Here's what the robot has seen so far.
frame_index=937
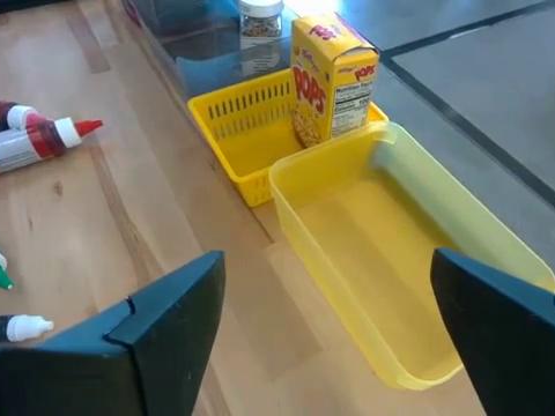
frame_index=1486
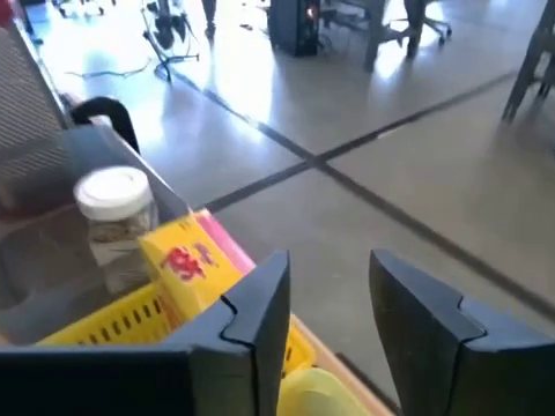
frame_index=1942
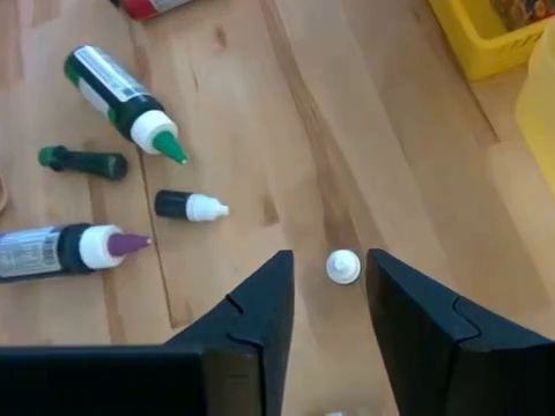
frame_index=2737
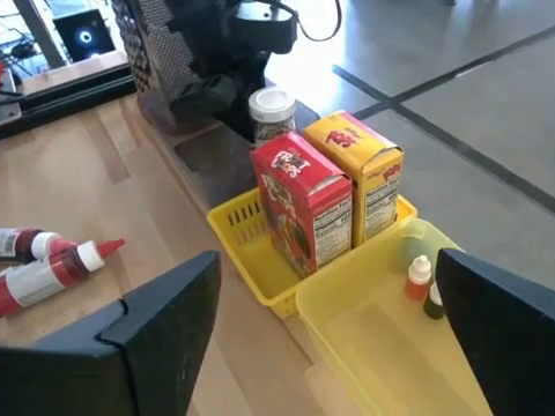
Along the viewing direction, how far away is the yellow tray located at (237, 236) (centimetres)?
36.5 cm
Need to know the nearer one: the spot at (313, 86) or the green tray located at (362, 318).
the green tray located at (362, 318)
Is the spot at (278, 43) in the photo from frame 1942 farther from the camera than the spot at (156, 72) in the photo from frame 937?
no
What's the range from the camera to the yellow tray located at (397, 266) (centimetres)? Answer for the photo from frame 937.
30.8 cm
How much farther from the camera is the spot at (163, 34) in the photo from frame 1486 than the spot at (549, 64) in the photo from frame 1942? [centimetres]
276.7 cm
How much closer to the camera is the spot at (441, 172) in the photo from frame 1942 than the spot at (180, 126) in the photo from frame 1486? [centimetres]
213.7 cm
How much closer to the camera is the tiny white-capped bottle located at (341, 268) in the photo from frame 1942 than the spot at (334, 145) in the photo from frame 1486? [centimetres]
196.1 cm
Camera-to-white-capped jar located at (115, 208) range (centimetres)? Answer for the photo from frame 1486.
24.6 cm
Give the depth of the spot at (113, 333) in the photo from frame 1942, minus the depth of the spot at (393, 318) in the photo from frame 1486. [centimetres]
16.7 cm
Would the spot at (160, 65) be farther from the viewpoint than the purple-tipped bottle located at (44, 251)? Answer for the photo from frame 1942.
yes
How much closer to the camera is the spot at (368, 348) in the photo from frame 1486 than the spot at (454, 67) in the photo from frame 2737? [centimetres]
99.3 cm
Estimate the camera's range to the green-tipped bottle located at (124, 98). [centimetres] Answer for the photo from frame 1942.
25.2 cm
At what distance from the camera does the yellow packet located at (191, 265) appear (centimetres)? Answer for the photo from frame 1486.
18.1 cm
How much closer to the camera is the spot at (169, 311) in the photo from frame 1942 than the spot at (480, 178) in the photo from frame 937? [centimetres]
122.8 cm
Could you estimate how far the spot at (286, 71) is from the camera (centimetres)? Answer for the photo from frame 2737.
236.7 cm
